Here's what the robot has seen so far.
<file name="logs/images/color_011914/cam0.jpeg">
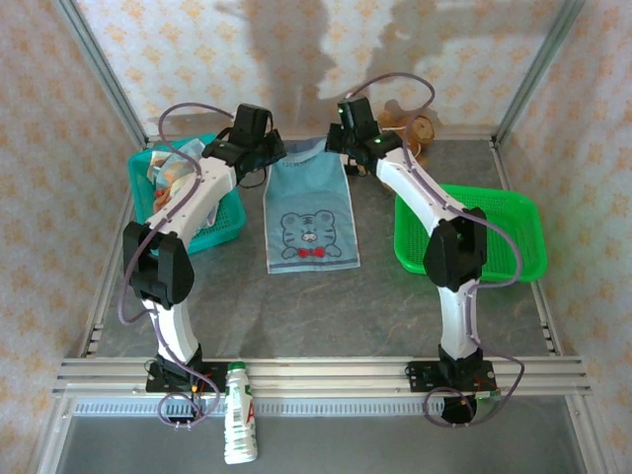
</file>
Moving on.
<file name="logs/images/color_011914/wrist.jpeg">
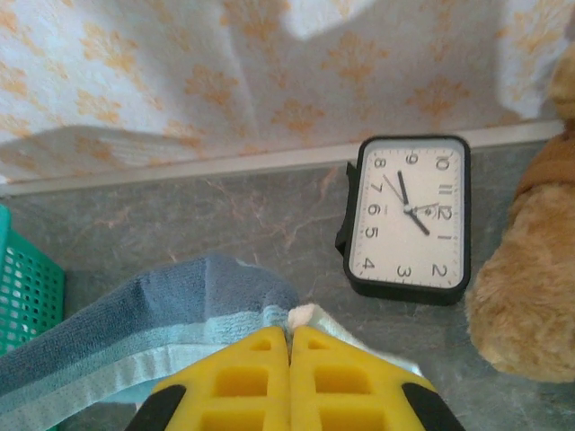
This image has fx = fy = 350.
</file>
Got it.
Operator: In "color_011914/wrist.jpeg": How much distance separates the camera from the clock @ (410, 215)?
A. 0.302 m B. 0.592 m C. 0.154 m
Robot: A
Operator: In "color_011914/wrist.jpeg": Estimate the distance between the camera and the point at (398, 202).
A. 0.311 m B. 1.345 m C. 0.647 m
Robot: A
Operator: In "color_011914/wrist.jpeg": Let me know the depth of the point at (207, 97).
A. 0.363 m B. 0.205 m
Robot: A
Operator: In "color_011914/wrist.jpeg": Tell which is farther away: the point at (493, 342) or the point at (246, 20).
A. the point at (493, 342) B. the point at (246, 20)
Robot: B
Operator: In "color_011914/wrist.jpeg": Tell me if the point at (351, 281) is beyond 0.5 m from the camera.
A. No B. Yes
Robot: A
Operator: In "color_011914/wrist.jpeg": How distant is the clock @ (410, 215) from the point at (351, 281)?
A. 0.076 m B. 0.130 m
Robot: A
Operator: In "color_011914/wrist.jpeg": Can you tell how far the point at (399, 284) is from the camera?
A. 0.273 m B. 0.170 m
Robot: A
